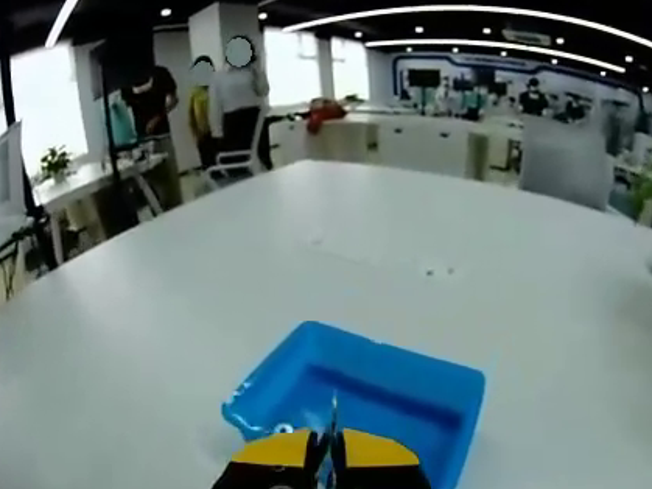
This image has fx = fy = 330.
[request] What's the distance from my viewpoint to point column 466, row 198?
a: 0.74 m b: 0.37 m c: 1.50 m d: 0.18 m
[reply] a: 0.74 m
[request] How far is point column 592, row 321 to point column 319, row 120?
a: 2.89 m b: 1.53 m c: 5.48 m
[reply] a: 2.89 m
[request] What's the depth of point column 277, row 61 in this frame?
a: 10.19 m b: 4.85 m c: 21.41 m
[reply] b: 4.85 m
